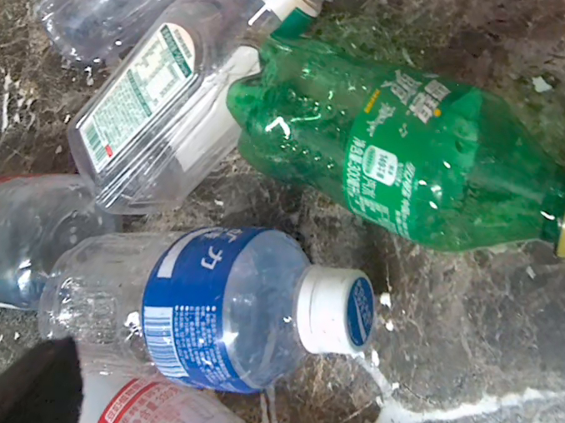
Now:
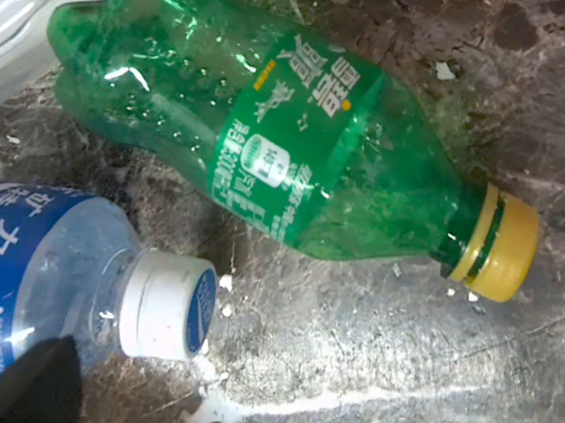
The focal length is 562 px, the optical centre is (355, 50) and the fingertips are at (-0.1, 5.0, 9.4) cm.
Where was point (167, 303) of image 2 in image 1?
[330, 301]
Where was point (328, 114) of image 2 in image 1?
[423, 121]
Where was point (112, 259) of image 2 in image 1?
[288, 272]
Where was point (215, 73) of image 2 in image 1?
[337, 107]
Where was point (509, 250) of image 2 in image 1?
out of view
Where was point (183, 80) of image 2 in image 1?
[318, 118]
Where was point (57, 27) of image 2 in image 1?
[233, 99]
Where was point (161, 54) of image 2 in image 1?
[307, 107]
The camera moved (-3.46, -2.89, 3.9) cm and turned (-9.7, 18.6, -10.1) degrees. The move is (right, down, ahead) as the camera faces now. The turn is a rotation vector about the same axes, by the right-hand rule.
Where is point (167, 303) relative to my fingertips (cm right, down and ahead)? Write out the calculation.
Same point in image 1: (330, 301)
Lens distortion: small
Without the rotation = (330, 301) rotated by (9.7, -18.6, 10.1) degrees = (108, 184)
Disparity in y = 184 − 303 = -119 px
Pixels from centre = 184 − 50 = 134 px
Depth = (focal length × move down − pixels from centre × move ahead) ÷ disparity = (562 × (-2.89) − 134 × 3.9) ÷ (-119) = (-1624.18 − 522.6) ÷ (-119) = -2146.78 ÷ (-119) = 18.0 cm
Right of the camera ≈ -6.0 cm
Down from the camera ≈ 7.6 cm
Offset = (right, down, depth) − fingertips = (-6.0, 7.6, 18.0) − (-0.1, 5.0, 9.4) = (-5.9, 2.6, 8.6) cm
If I closed now, would that point be between the fingertips? no
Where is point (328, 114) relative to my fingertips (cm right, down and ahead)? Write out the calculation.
Same point in image 1: (423, 121)
Lens distortion: small
Without the rotation = (423, 121) rotated by (9.7, -18.6, 10.1) degrees = (234, 20)
Disparity in x = 234 − 328 = -94 px
Pixels from centre = 234 − 355 = -121 px
Depth = (focal length × move right − pixels from centre × move ahead) ÷ disparity = (562 × (-3.46) − (-121) × 3.9) ÷ (-94) = (-1944.52 − (-471.9)) ÷ (-94) = -1472.62 ÷ (-94) = 15.7 cm
Right of the camera = (x − centre x) × depth ÷ focal length = (328 − 355) × 15.7 ÷ 562 = -0.8 cm
Down from the camera = (y − centre y) × depth ÷ focal length = (114 − 50) × 15.7 ÷ 562 = 1.8 cm
Offset = (right, down, depth) − fingertips = (-0.8, 1.8, 15.7) − (-0.1, 5.0, 9.4) = (-0.7, -3.2, 6.3) cm
If I closed now, would that point be between the fingertips? no
